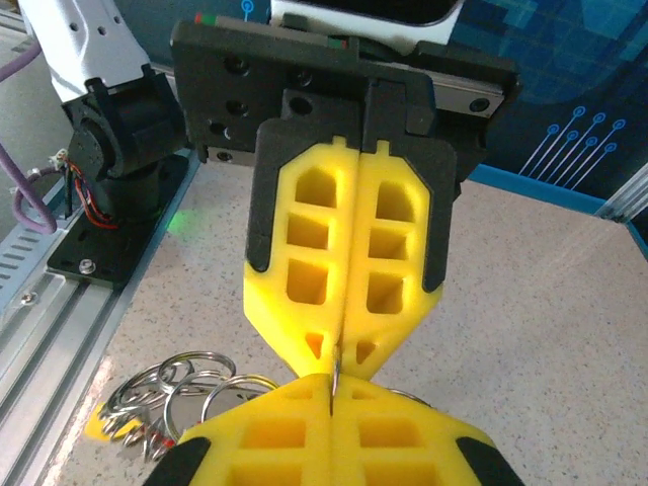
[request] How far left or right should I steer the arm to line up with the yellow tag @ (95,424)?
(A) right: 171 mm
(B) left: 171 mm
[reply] (B) left: 171 mm
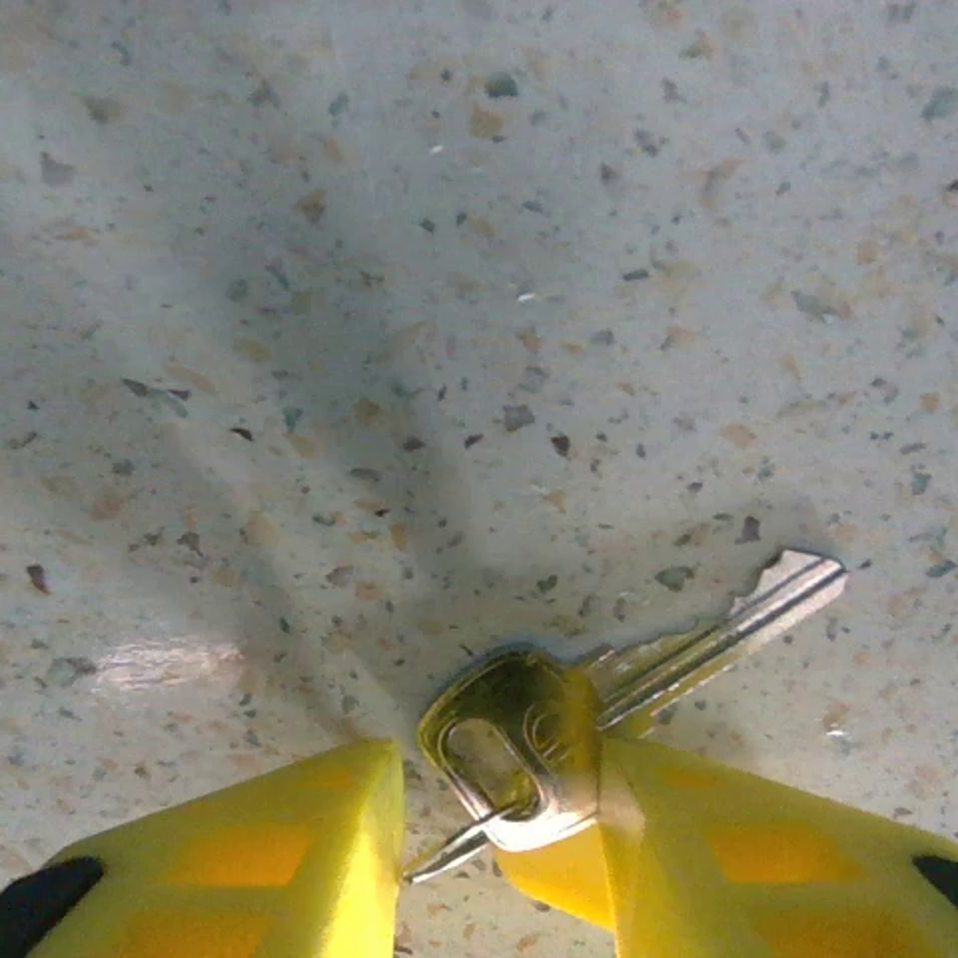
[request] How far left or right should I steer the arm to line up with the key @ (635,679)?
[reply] Right: 16 mm
